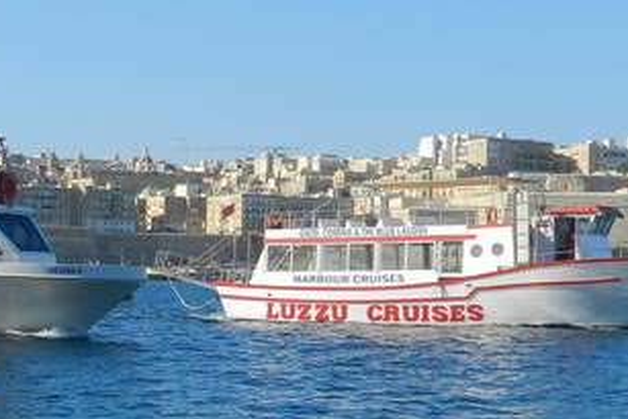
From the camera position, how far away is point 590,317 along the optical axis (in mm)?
37950

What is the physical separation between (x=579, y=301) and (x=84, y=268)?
15773 mm

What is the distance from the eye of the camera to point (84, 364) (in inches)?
946

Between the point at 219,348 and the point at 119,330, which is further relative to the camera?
the point at 119,330

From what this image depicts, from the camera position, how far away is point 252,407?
1995cm

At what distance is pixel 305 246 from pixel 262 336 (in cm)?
684

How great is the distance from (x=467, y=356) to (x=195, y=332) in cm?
1227

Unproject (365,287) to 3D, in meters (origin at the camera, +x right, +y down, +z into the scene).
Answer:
(1.48, 2.29, 40.17)

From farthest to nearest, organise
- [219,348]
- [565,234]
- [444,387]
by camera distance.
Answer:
[565,234] → [219,348] → [444,387]

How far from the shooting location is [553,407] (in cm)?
2055

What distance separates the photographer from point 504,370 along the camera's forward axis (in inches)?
1026

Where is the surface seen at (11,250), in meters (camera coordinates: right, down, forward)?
(-6.20, 0.84, 27.30)

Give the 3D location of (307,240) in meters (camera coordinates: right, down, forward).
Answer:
(-0.21, 0.96, 42.46)

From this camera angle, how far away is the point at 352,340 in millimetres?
34104

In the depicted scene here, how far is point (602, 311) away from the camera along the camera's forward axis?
38.1 m

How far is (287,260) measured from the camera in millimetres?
43451

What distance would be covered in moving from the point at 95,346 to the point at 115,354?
4.40 ft

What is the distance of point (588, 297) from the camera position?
37.7m

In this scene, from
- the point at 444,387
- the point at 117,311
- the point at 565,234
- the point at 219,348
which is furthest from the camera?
the point at 117,311

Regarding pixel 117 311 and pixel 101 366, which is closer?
pixel 101 366

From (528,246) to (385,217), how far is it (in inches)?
327

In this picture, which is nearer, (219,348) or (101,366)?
(101,366)

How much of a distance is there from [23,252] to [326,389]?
833 centimetres
